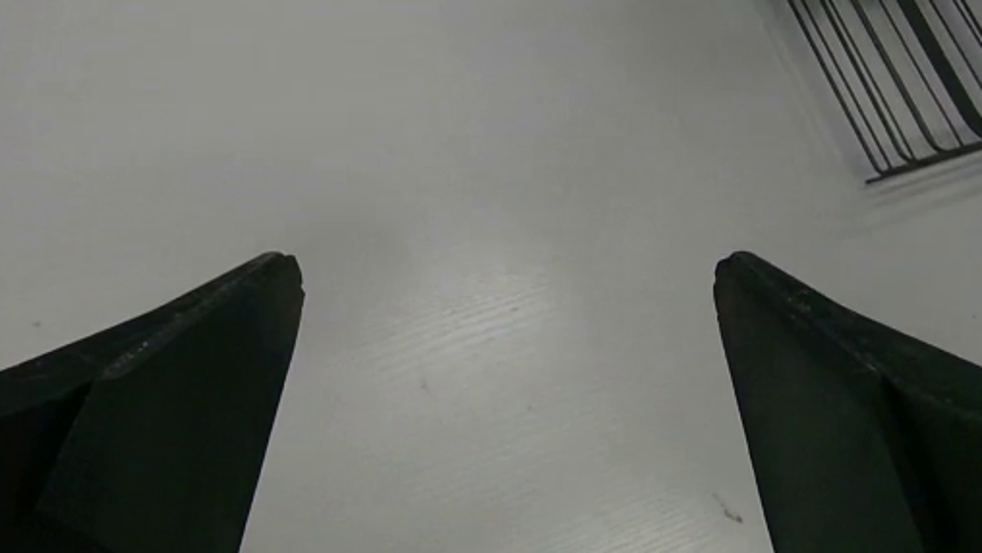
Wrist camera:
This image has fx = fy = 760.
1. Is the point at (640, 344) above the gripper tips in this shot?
No.
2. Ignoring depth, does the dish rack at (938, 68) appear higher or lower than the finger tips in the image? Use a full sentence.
In the image, the dish rack at (938, 68) appears higher than the finger tips.
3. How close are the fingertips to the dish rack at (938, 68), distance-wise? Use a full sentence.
The straight-line distance between the gripper tips and the dish rack is 42.8 cm.
